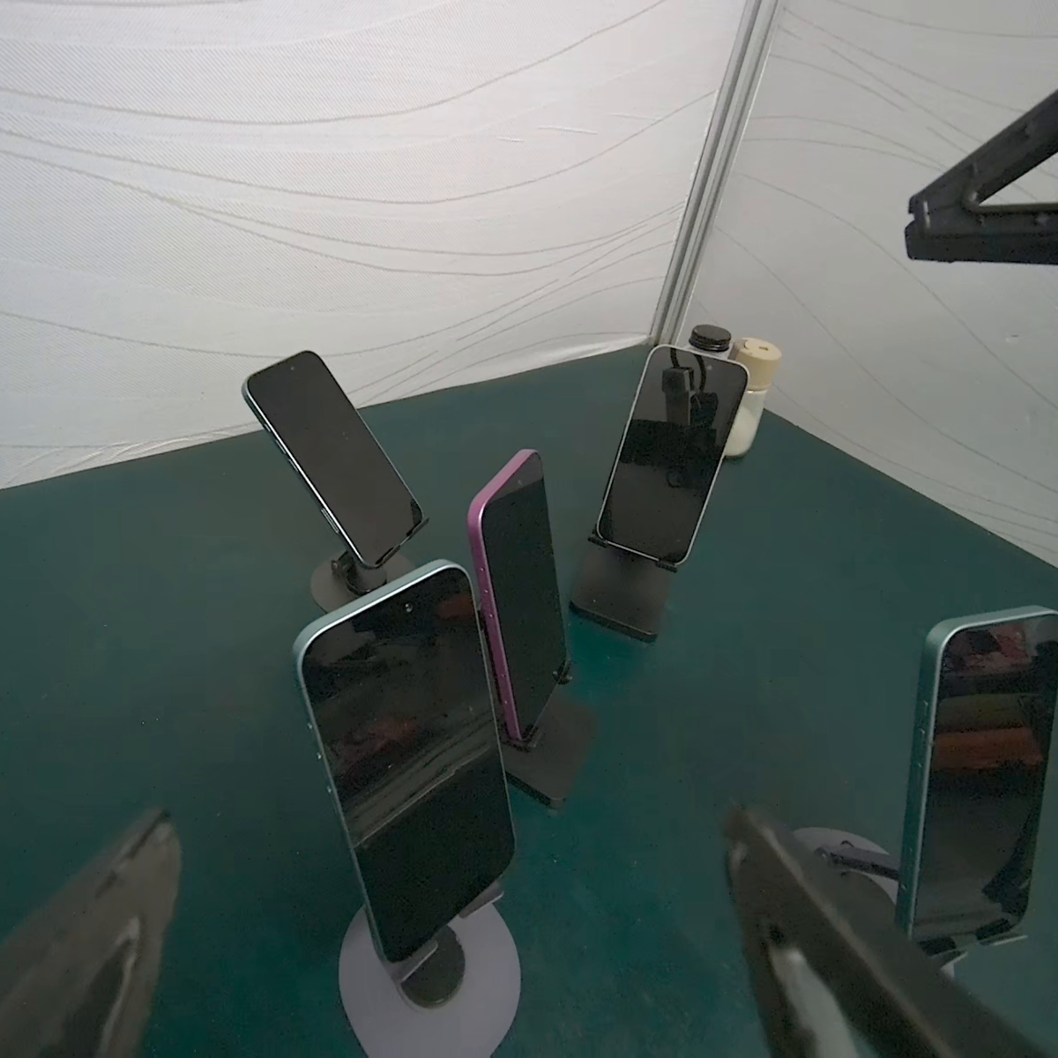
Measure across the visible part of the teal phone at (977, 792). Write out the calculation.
Physical span ~ 14.8 cm
Endpoints: (960, 946), (997, 612)
Apparent span = sqrt((997 - 960)**2 + (946 - 612)**2) = 336 px
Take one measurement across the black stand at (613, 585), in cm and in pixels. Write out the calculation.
Physical span ~ 7.1 cm
Endpoints: (579, 573), (664, 605)
Apparent span = sqrt((664 - 579)**2 + (605 - 573)**2) = 91 px
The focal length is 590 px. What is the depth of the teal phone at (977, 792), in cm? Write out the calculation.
Distance from the camera = focal length * physical span / apparent span = 590 * 14.8 / 336 = 26.0 cm
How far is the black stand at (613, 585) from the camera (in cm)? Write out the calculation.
Distance from the camera = focal length * physical span / apparent span = 590 * 7.1 / 91 = 46.0 cm
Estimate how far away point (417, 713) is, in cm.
21.8
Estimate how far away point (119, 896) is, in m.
0.08
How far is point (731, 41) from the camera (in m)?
0.72
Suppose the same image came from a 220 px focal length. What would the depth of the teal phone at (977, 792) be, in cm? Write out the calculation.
Distance from the camera = focal length * physical span / apparent span = 220 * 14.8 / 336 = 9.7 cm
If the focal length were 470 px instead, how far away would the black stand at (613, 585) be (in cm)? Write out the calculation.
Distance from the camera = focal length * physical span / apparent span = 470 * 7.1 / 91 = 36.7 cm
